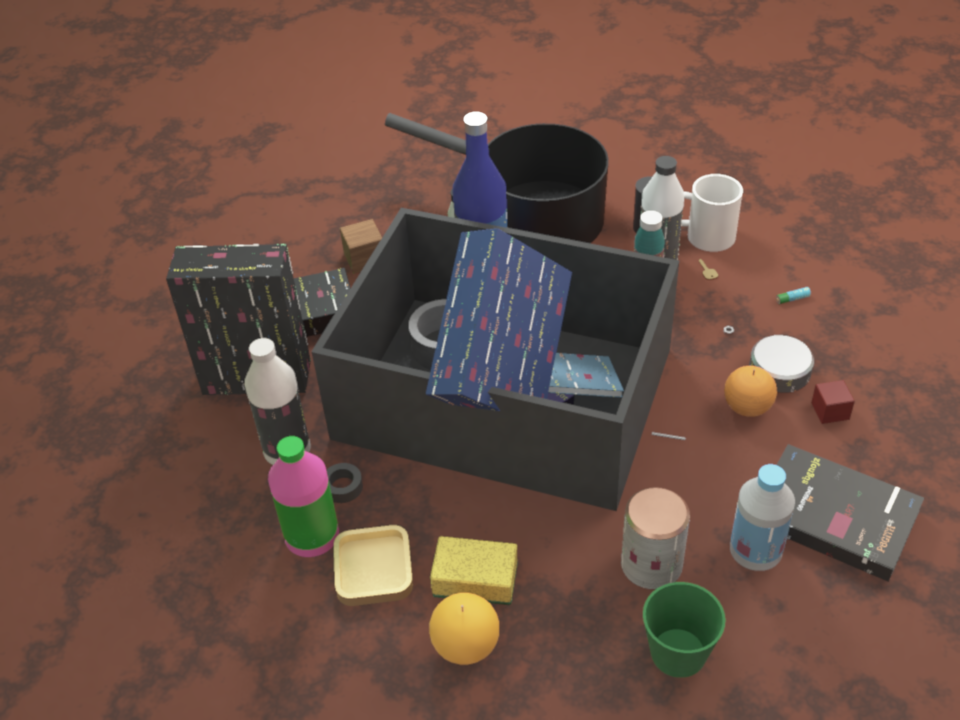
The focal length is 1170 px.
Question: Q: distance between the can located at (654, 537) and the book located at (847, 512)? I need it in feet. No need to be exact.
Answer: 1ft.

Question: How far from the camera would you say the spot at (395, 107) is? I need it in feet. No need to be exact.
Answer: 7ft.

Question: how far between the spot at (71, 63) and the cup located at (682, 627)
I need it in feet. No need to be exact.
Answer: 5ft.

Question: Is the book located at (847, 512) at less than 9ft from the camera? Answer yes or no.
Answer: Yes.

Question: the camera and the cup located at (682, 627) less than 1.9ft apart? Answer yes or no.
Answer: No.

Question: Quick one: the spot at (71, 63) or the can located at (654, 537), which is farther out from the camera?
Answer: The spot at (71, 63).

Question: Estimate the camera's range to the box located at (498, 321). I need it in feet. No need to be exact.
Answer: 5ft.

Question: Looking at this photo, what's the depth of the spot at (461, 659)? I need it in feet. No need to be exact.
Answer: 4ft.

